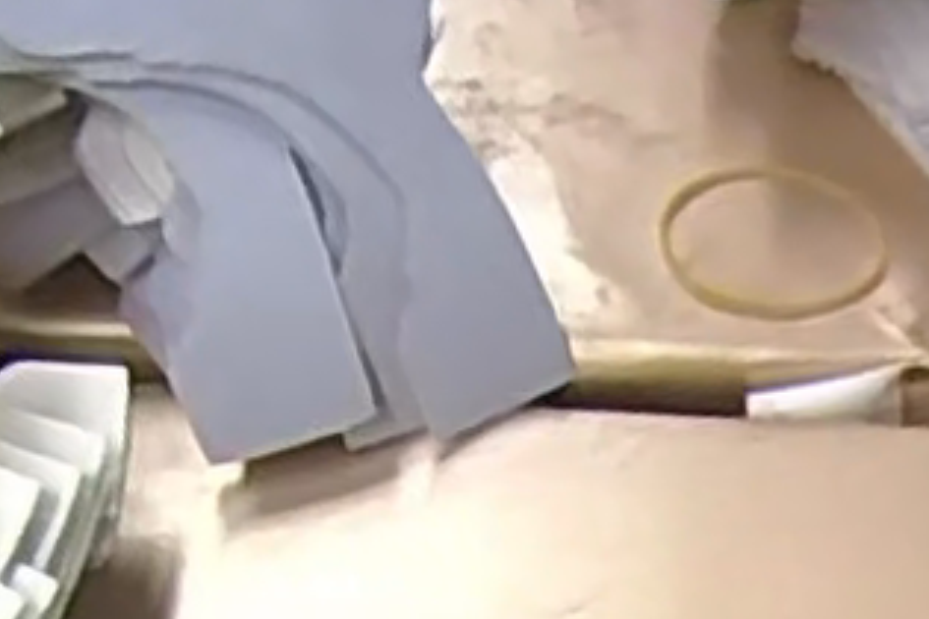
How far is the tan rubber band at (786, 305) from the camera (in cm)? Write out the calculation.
Endpoints: (657, 246), (888, 247)
Physical size ≈ 4.9 cm
Size in pixels = √((888 − 657)² + (247 − 246)²) = 231 px
Focal length ≈ 2000 px
Depth = focal length × physical size ÷ size in pixels = 2000 × 4.9 ÷ 231 = 42.4 cm
